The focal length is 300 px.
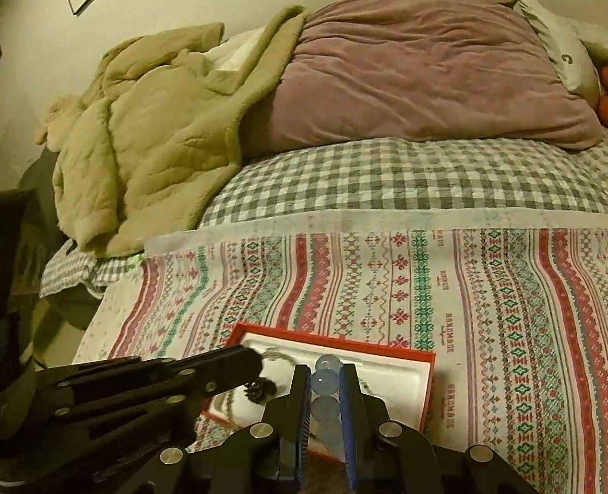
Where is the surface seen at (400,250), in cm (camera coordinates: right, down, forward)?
(11.4, 0.2, 33.6)

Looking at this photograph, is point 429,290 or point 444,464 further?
point 429,290

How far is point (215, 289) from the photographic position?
41.3 centimetres

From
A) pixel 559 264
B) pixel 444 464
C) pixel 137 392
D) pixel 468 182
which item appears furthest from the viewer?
pixel 468 182

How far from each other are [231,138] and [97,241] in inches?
15.34

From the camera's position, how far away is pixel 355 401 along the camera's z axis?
0.085 metres

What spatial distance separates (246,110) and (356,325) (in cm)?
47.4

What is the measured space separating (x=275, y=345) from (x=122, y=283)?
462mm

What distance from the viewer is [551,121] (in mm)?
402

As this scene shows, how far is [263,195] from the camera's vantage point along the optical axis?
0.462m

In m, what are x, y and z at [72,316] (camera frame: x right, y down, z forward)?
(-0.956, 0.230, 0.915)

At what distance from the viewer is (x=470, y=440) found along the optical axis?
0.555 ft

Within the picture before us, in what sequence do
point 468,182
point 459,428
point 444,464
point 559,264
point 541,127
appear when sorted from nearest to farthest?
1. point 444,464
2. point 459,428
3. point 559,264
4. point 468,182
5. point 541,127

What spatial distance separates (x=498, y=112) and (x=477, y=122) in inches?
2.20

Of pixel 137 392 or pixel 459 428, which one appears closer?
pixel 137 392

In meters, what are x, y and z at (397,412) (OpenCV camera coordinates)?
(0.069, 0.120, 0.185)

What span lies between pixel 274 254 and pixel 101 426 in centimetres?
33.4

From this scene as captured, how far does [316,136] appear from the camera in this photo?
0.569 metres

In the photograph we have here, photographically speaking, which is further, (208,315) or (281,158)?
(281,158)

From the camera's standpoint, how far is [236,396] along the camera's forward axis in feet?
0.752

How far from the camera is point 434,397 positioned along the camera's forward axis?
211 millimetres

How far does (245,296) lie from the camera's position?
367 millimetres

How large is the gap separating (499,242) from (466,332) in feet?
0.421
